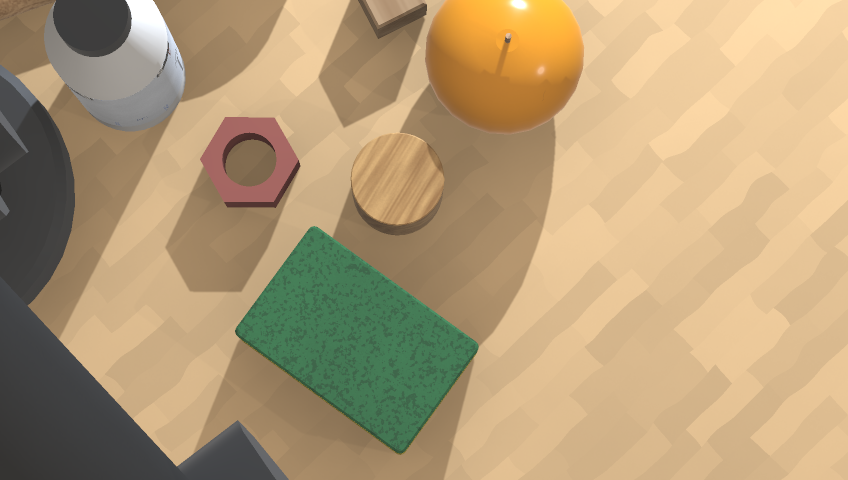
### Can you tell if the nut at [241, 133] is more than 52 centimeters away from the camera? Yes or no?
yes

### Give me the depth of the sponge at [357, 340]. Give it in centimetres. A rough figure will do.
104 centimeters

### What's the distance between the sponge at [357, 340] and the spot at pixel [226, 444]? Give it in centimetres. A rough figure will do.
41 centimeters

